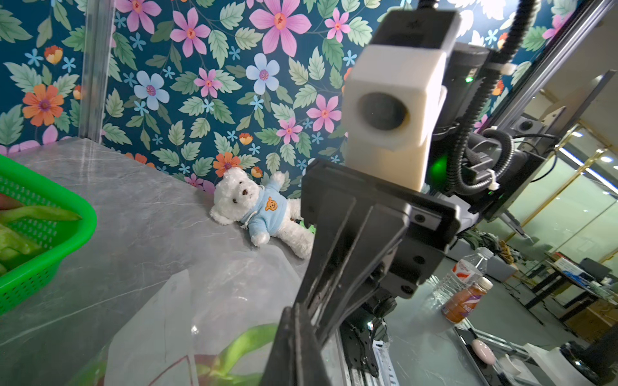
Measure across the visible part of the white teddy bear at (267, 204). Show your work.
Physical size ~ 21.1 cm
Edges: (256, 245), (276, 172)
Apparent size = sqrt((276 - 256)**2 + (245 - 172)**2) = 76 px
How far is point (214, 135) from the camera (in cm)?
63.6
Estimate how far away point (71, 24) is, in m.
0.457
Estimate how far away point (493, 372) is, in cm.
59.2
